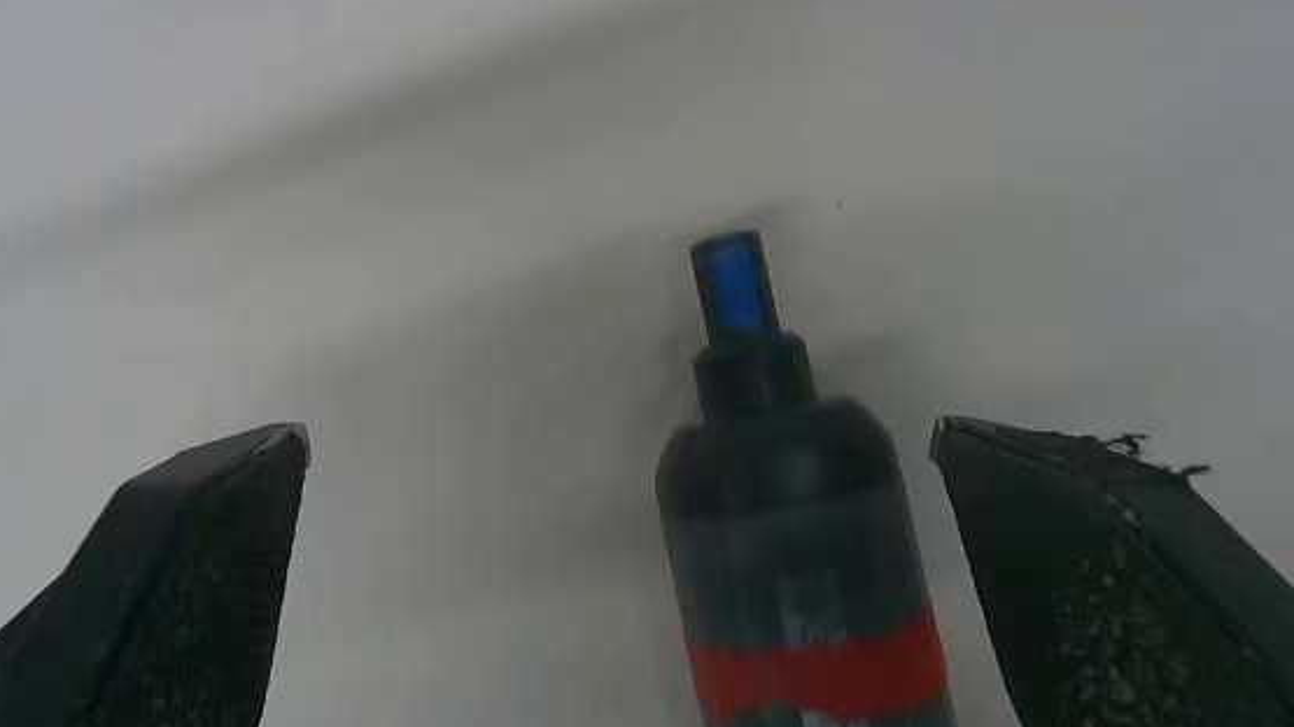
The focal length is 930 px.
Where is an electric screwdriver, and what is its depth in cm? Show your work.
Location: (805, 597)
Edges: (680, 614), (920, 563)
Apparent span = √((920 − 680)² + (614 − 563)²) = 245 px
Actual span ≈ 3.5 cm
Distance = focal length × actual span ÷ apparent span = 930 × 3.5 ÷ 245 = 13.3 cm
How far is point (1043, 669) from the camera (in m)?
0.080
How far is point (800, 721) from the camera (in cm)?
12.3
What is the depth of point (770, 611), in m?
0.125
